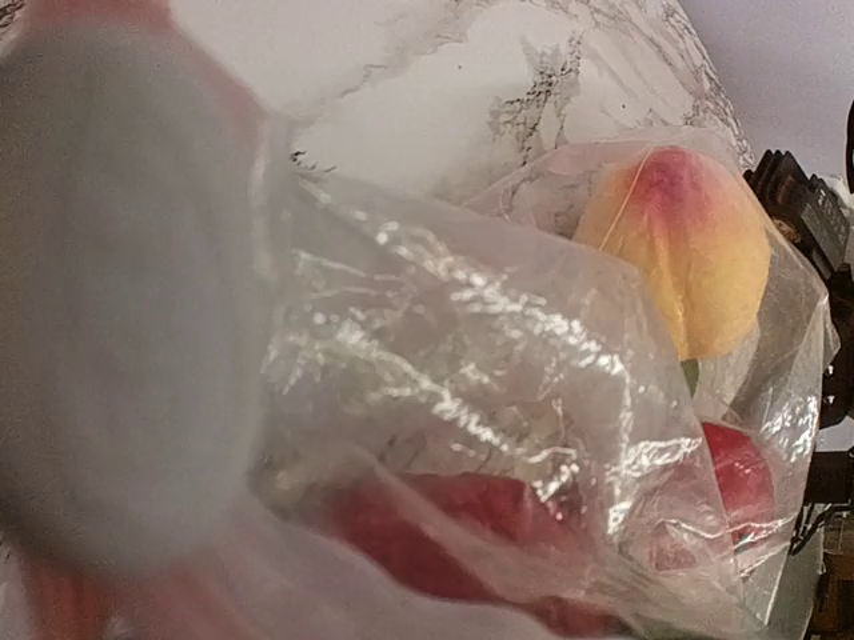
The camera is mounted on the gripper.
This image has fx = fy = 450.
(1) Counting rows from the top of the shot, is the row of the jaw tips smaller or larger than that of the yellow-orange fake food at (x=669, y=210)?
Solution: larger
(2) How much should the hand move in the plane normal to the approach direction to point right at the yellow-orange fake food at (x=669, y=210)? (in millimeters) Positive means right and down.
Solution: 72, -69
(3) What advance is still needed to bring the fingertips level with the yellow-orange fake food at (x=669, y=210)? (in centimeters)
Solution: 6.6
